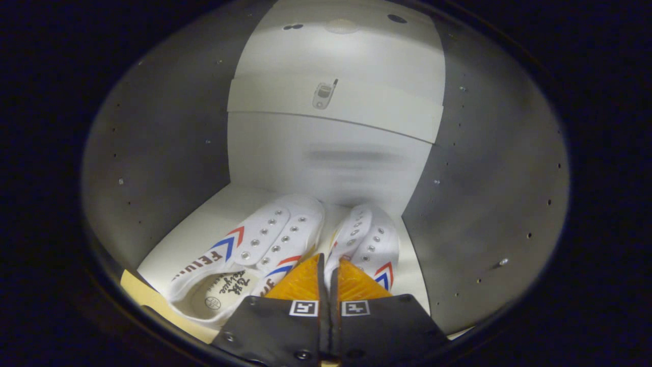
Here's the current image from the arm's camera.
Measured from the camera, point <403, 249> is 20.6 centimetres away.
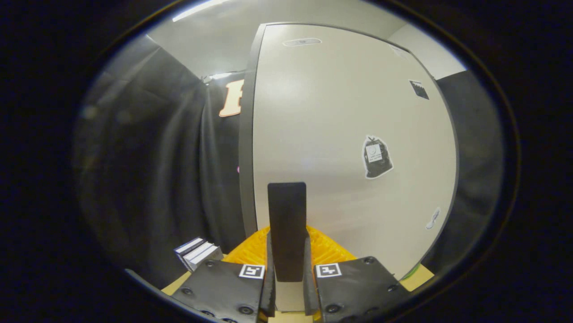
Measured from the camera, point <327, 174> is 15.0 centimetres away.
